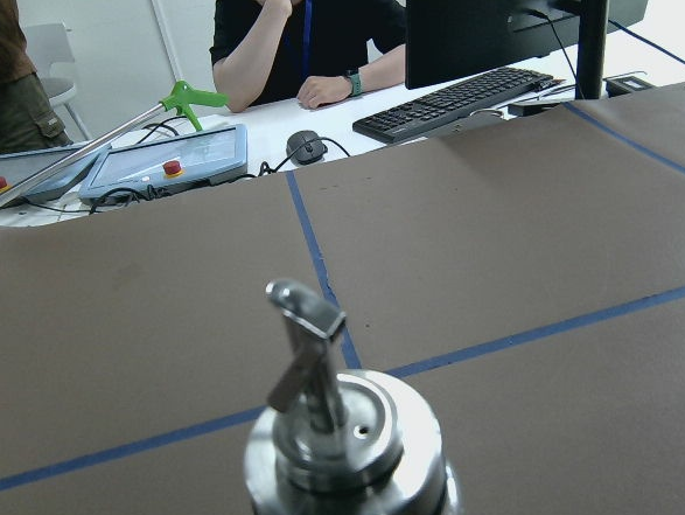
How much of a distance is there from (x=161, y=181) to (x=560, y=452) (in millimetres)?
795

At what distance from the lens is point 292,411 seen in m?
0.136

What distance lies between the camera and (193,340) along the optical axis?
1.470 feet

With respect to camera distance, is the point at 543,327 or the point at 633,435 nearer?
the point at 633,435

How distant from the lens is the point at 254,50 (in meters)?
1.243

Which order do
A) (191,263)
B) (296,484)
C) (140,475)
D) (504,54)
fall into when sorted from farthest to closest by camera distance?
1. (504,54)
2. (191,263)
3. (140,475)
4. (296,484)

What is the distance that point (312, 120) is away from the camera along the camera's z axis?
3.842ft

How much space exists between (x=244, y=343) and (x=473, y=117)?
0.616 meters

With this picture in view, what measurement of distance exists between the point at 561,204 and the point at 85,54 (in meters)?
2.292

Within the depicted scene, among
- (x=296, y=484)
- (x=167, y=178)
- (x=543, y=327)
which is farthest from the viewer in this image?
(x=167, y=178)

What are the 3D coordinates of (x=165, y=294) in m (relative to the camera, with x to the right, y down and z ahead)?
(-0.166, 0.035, 0.509)

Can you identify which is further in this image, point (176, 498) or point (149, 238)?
point (149, 238)

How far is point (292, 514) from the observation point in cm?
12.5

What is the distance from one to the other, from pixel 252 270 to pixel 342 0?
1013 millimetres

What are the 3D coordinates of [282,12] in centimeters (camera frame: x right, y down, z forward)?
(-13.8, -57.0, 125.9)

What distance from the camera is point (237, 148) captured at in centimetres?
101.0

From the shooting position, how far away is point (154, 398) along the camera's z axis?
15.64 inches

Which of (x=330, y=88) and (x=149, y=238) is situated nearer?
(x=149, y=238)

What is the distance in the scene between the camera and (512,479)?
0.990 feet

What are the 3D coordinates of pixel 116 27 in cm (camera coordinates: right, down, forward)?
(-93.1, -94.6, 224.2)

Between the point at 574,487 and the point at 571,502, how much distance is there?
0.010m

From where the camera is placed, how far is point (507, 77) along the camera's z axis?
3.864 ft

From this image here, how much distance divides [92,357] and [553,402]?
0.355 meters
